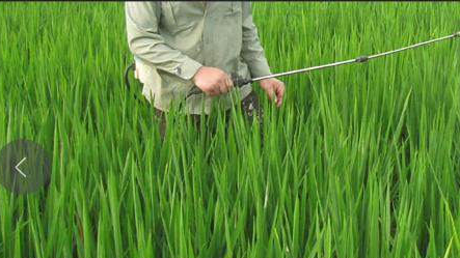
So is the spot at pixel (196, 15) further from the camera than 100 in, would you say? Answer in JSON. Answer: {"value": true}
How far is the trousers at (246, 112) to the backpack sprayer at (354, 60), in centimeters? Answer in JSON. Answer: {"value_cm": 44.1}
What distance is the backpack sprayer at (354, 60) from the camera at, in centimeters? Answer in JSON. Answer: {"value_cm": 385.9}
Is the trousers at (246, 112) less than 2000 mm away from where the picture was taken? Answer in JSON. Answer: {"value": false}
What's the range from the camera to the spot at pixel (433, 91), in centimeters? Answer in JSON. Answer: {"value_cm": 418.1}
